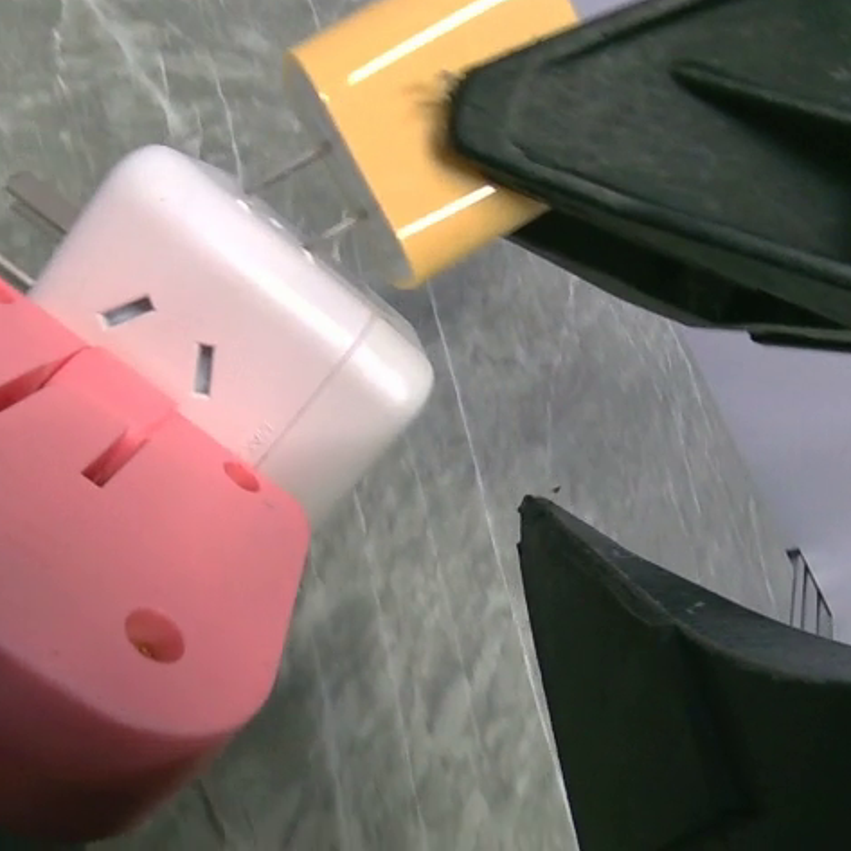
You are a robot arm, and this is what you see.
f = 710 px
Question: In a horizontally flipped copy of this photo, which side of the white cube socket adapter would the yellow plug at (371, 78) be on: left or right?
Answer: left

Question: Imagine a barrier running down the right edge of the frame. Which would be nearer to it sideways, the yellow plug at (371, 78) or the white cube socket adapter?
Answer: the yellow plug

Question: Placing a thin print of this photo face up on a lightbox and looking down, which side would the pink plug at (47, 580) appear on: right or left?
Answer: left

